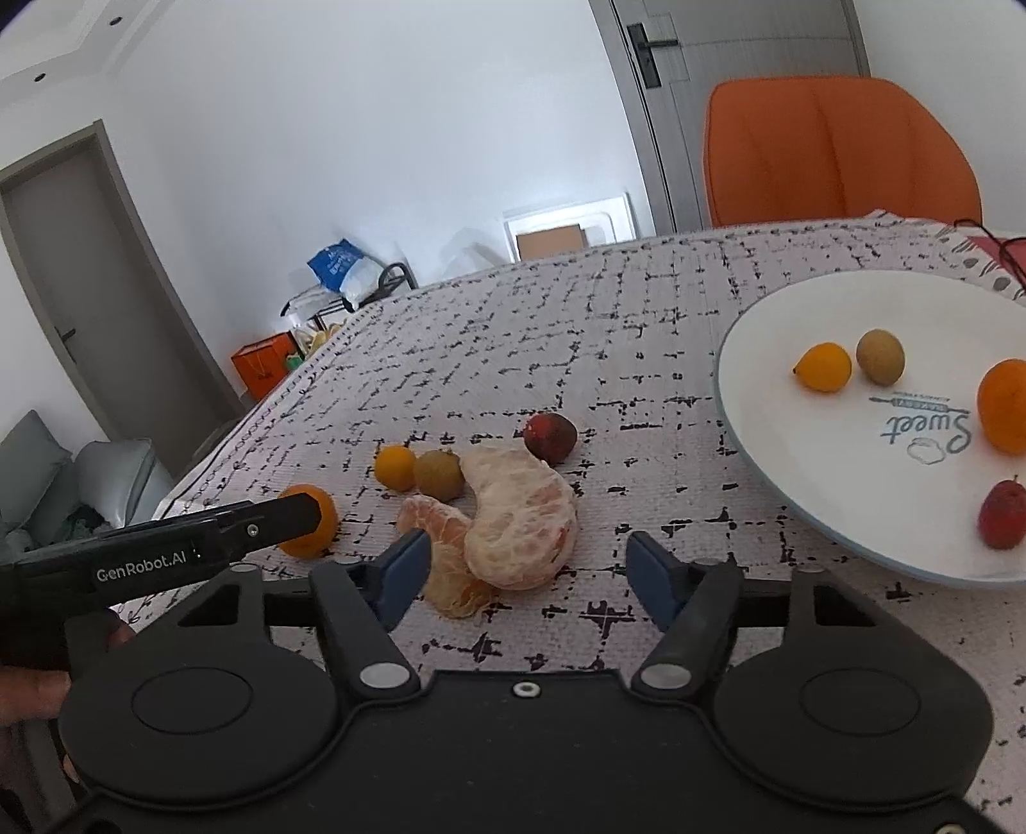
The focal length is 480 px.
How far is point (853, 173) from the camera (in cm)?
53.0
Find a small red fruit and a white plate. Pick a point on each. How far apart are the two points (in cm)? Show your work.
Small red fruit: pixel (550, 435), depth: about 22.2 cm
White plate: pixel (896, 470), depth: about 15.3 cm
Difference in the image plane: about 14.1 cm
Depth difference = 22.2 - 15.3 = 6.9 cm
Distance = sqrt(difference in the image plane^2 + depth difference^2) = sqrt(14.1^2 + 6.9^2) = 15.7 cm
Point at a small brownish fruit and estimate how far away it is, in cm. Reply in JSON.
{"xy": [436, 470], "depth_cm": 22.7}
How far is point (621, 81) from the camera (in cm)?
124.3
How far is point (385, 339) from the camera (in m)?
0.453
